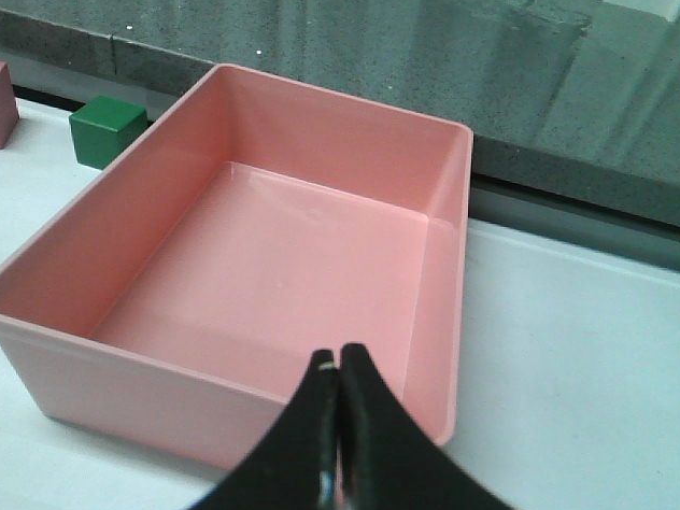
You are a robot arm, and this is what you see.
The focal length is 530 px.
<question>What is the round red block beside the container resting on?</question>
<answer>The block beside it is green and box-shaped, on a white surface.</answer>
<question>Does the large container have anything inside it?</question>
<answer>No, it looks empty.</answer>
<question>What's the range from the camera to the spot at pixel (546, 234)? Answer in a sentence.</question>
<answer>The depth at the spot at pixel (546, 234) is 55.2 cm.</answer>
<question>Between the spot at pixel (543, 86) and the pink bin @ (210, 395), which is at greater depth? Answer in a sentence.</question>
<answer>Of the spot at pixel (543, 86) and the pink bin @ (210, 395), the one with the larger depth is the spot at pixel (543, 86).</answer>
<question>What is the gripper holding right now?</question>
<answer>The gripper doesn't appear to be holding anything.</answer>
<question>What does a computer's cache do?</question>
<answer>It keeps recently or often used data close at hand so it can be reached faster.</answer>
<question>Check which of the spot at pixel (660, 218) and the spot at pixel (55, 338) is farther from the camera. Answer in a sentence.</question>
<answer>In this photo, of the spot at pixel (660, 218) and the spot at pixel (55, 338), the more distant one is the spot at pixel (660, 218).</answer>
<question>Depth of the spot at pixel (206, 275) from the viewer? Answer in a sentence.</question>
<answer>The spot at pixel (206, 275) appears at a camera distance of 42.2 cm.</answer>
